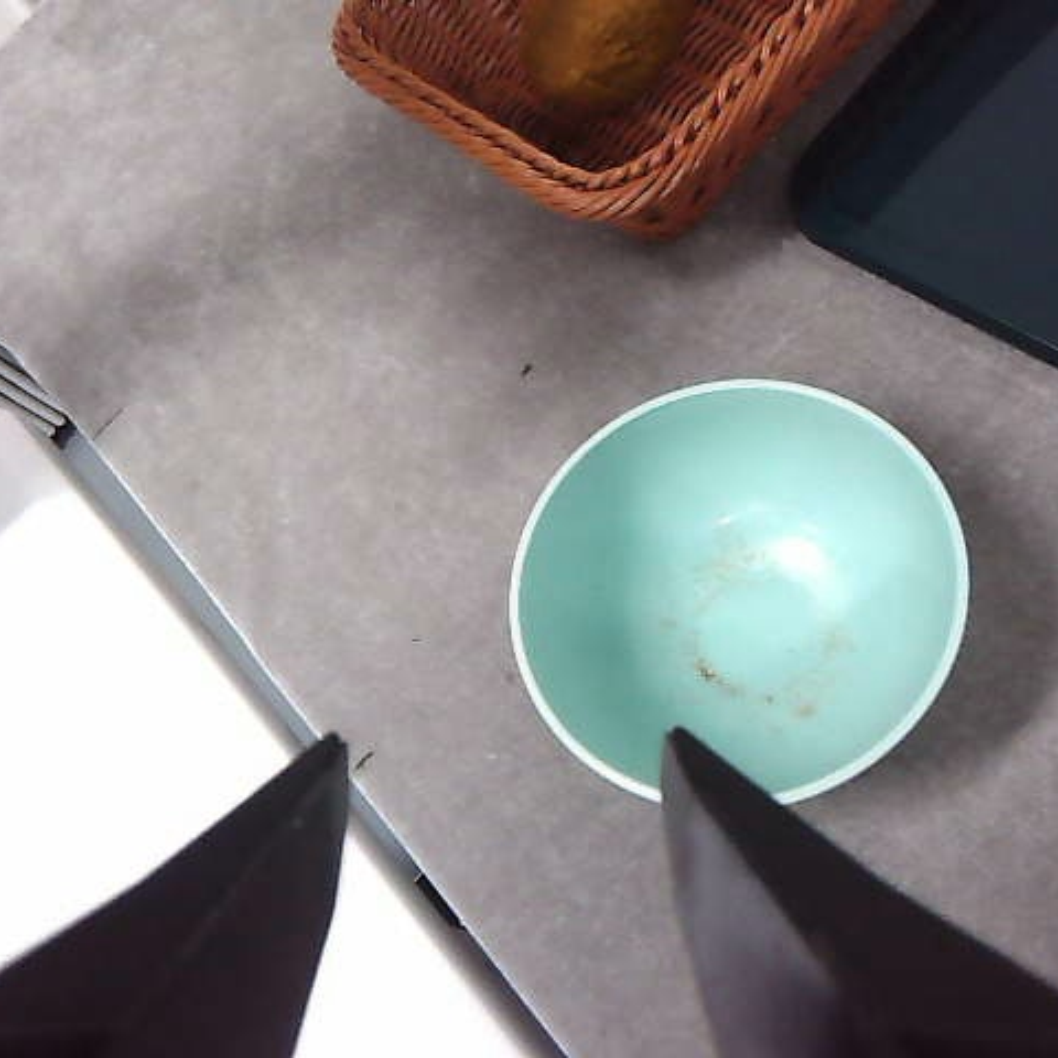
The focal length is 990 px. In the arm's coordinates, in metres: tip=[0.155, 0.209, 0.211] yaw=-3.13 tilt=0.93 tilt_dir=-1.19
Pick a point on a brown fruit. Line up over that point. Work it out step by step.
Brown fruit: at (598, 45)
Going straight down, the gripper lands at: (794, 922)
Gap right in the image ≈ -0.023 m
Gap up in the image ≈ 0.297 m
Image right, in the arm's axes = (cos(yaw), sin(yaw)) = (cos(-3.13), sin(-3.13)) = (-1.000, -0.012)
Image up, in the arm's axes = (-sin(yaw), cos(yaw)) = (0.012, -1.000)
Move = gap right × image right + gap up × image up = -0.023 × (-1.000, -0.012) + 0.297 × (0.012, -1.000) = (0.027, -0.297) m
Goal = tip + move = (0.155, 0.209) + (0.027, -0.297) = (0.182, -0.088) m
Length of the move = √(0.027² + (-0.297)²) = 0.298 m
Lined up before the move (within 0.02 m)? 0.298 ≥ 0.02, so no
